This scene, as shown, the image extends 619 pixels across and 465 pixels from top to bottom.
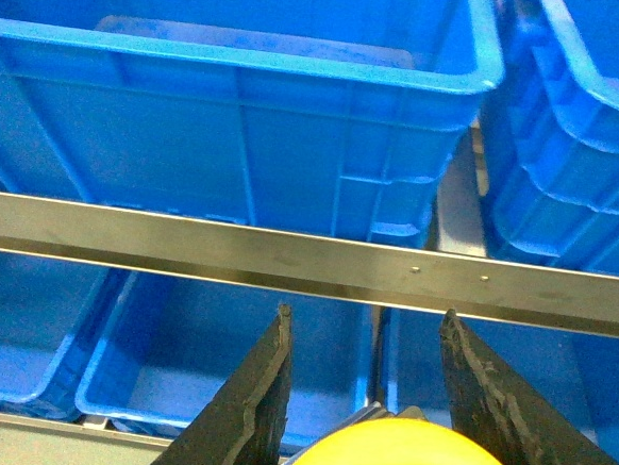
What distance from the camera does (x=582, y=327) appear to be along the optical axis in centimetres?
37.8

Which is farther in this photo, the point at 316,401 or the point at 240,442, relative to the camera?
the point at 316,401

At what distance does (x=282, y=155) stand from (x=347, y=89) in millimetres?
68

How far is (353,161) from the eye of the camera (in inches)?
10.76

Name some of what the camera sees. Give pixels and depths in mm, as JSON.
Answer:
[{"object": "yellow button", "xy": [399, 453], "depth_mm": 61}]

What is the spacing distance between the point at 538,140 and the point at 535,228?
0.065 meters

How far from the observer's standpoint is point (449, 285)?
1.182 ft

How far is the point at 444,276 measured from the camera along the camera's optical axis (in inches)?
13.78

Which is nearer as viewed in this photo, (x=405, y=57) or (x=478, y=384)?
(x=478, y=384)

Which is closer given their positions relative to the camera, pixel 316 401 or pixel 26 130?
pixel 26 130

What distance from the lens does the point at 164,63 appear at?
23.4 centimetres

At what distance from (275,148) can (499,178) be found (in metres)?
0.191

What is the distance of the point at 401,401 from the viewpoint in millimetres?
745

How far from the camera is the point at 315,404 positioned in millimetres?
761

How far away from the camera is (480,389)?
7.6 centimetres

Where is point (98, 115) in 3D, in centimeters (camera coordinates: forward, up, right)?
(27.6, 7.4, -13.3)

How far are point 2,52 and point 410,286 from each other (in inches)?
12.71

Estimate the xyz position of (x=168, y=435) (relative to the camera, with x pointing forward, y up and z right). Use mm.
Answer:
(671, -316, -217)
